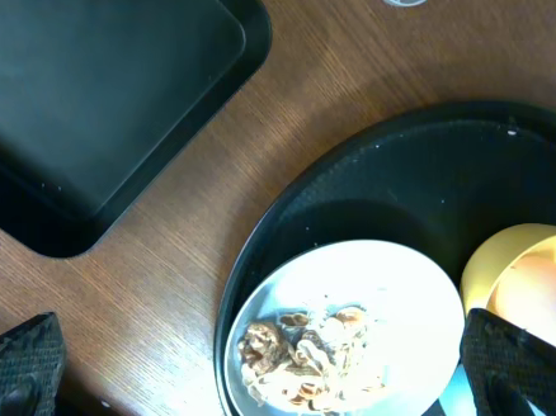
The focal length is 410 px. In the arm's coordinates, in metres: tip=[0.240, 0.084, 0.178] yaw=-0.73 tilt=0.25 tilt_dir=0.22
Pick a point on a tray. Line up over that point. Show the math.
Tray: pixel (466, 169)
Where the gripper would land: (223, 168)
Offset right in the picture ~ 0.178 m
Offset up in the picture ~ -0.004 m
Picture right, in the arm's axes = (cos(yaw), sin(yaw)) = (cos(-0.73), sin(-0.73)) = (0.745, -0.667)
Picture up, in the arm's axes = (-sin(yaw), cos(yaw)) = (0.667, 0.745)
Move = offset right * picture right + offset up * picture up = 0.178 * (0.745, -0.667) + (-0.004) * (0.667, 0.745) = (0.130, -0.122) m
New position = tip + move = (0.240, 0.084) + (0.130, -0.122) = (0.370, -0.038) m
Distance to move = sqrt(0.130**2 + (-0.122)**2) = 0.178 m
Lined up before moving (within 0.02 m)? 0.178 >= 0.02, so no
